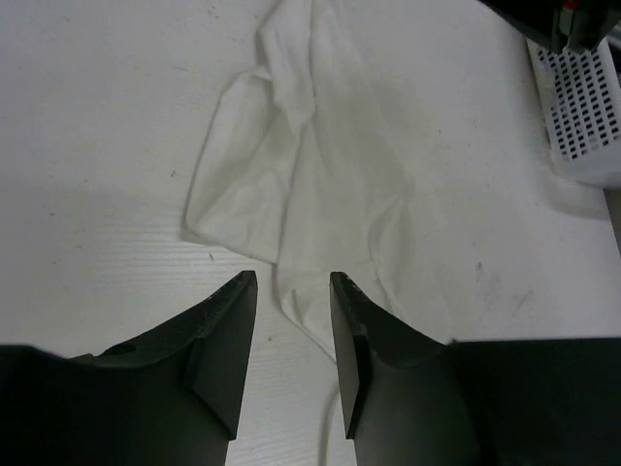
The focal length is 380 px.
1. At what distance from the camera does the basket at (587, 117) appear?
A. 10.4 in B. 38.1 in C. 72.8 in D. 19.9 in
D. 19.9 in
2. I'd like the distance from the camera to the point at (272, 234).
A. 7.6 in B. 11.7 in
B. 11.7 in
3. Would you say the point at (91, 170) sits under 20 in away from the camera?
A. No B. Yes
B. Yes
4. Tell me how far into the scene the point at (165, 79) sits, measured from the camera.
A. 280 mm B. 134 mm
A. 280 mm
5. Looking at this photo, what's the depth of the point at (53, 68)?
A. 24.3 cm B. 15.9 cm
A. 24.3 cm
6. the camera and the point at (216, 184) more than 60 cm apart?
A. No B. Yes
A. No
